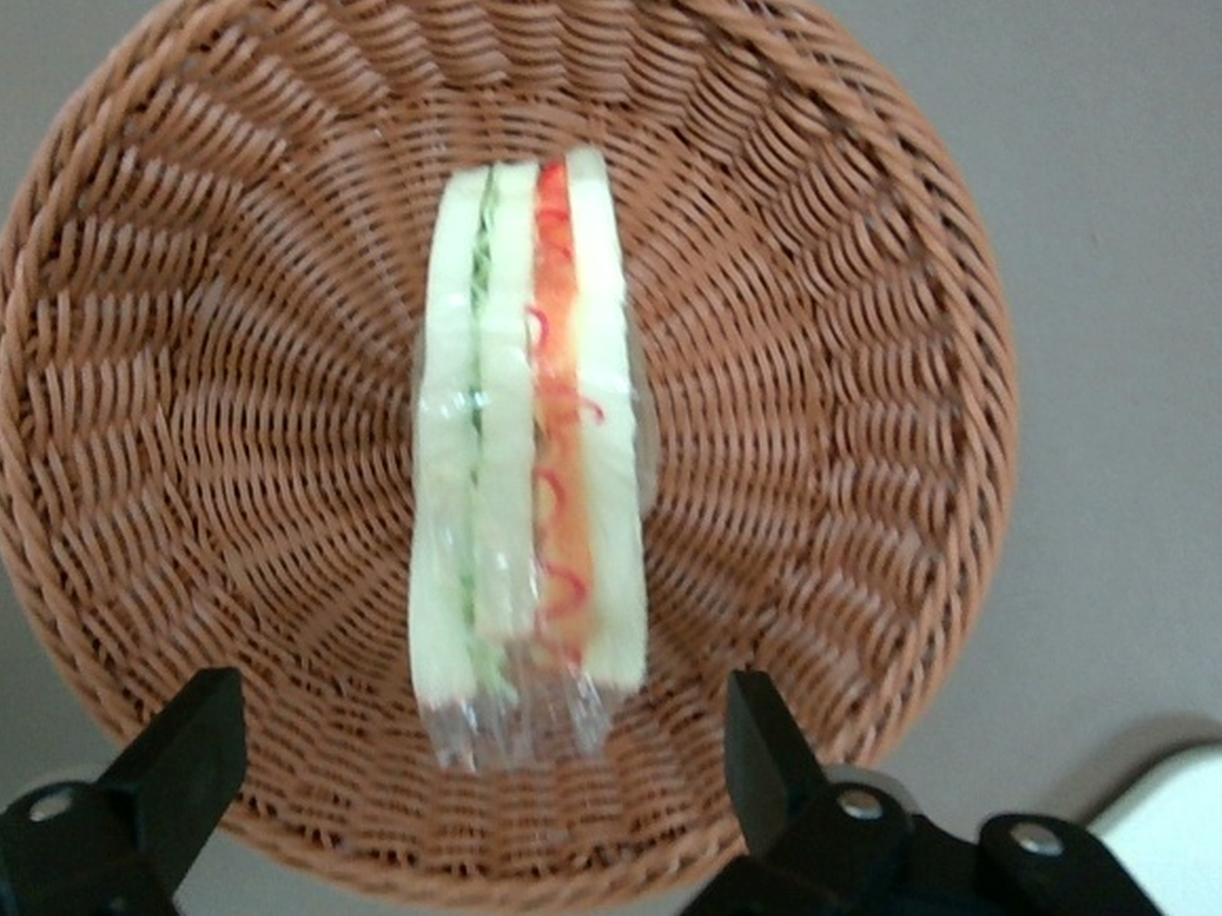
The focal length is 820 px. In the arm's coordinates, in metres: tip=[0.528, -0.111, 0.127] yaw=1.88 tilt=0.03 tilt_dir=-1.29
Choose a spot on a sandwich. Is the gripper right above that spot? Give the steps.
Sandwich: pixel (526, 452)
Going straight down, the gripper lands at: (491, 682)
Error right in the image ≈ 0.006 m
Error up in the image ≈ 0.042 m
Image right, in the arm's axes = (cos(yaw), sin(yaw)) = (cos(1.88), sin(1.88)) = (-0.304, 0.953)
Image up, in the arm's axes = (-sin(yaw), cos(yaw)) = (-0.953, -0.304)
Move = error right · image right + error up · image up = 0.006 · (-0.304, 0.953) + 0.042 · (-0.953, -0.304) = (-0.042, -0.007) m
Goal = tip + move = (0.528, -0.111) + (-0.042, -0.007) = (0.486, -0.118) m
Distance to move = √((-0.042)² + (-0.007)²) = 0.043 m
Lined up (within 0.02 m)? 0.043 ≥ 0.02, so no
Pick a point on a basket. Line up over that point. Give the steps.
Basket: pixel (146, 323)
Going straight down, the gripper lands at: (491, 682)
Error right in the image ≈ -0.120 m
Error up in the image ≈ 0.068 m
Image right, in the arm's axes = (cos(yaw), sin(yaw)) = (cos(1.88), sin(1.88)) = (-0.304, 0.953)
Image up, in the arm's axes = (-sin(yaw), cos(yaw)) = (-0.953, -0.304)
Move = error right · image right + error up · image up = -0.120 · (-0.304, 0.953) + 0.068 · (-0.953, -0.304) = (-0.028, -0.135) m
Goal = tip + move = (0.528, -0.111) + (-0.028, -0.135) = (0.500, -0.246) m
Distance to move = √((-0.028)² + (-0.135)²) = 0.138 m
Lined up before the move (within 0.02 m)? 0.138 ≥ 0.02, so no
